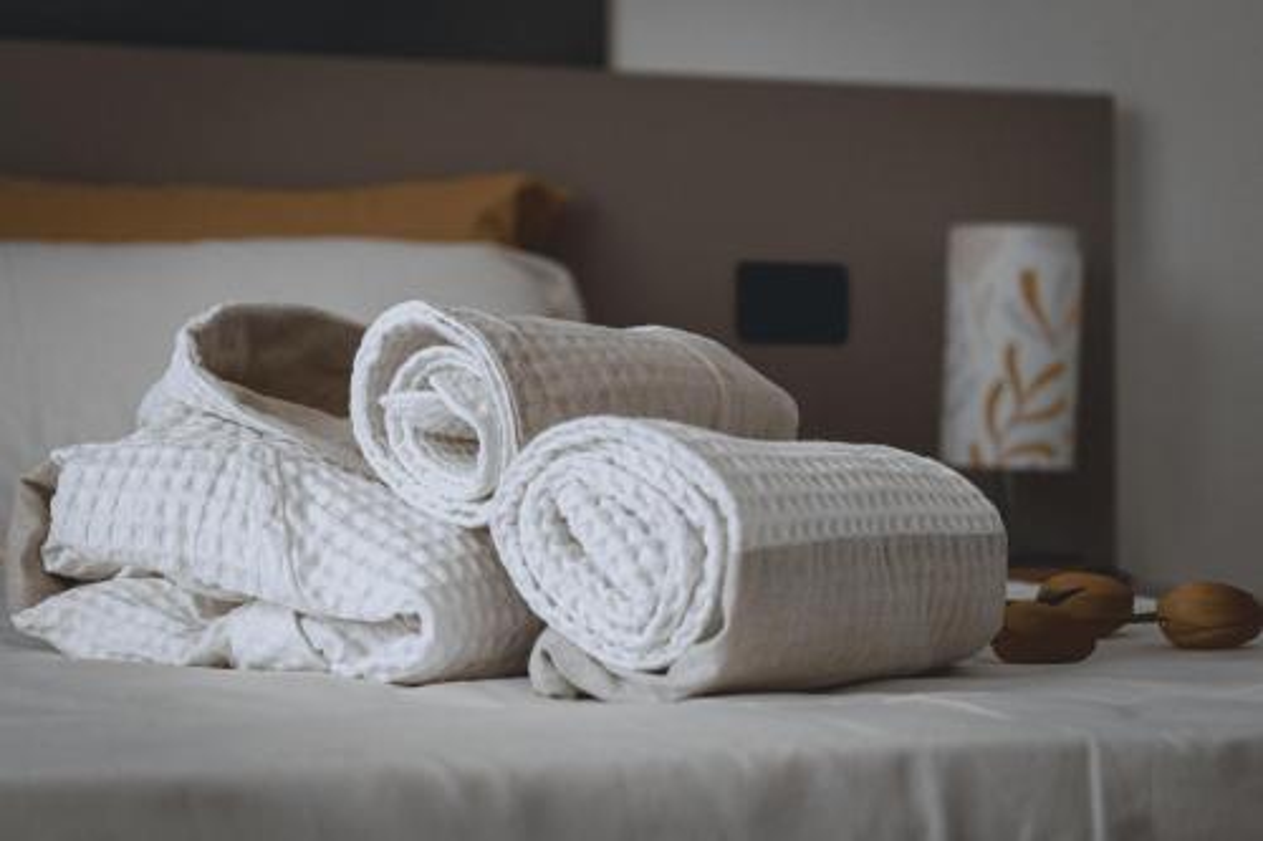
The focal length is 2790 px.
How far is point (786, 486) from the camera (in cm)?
147.8
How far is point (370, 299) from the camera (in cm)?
251.7
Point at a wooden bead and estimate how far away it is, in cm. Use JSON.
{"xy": [1092, 599], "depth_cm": 177.2}
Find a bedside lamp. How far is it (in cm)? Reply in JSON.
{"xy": [1011, 349], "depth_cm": 297.9}
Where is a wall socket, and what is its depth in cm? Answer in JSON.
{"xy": [794, 301], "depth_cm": 309.7}
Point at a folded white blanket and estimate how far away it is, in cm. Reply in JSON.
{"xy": [258, 529], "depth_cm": 156.4}
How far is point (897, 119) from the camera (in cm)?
316.6
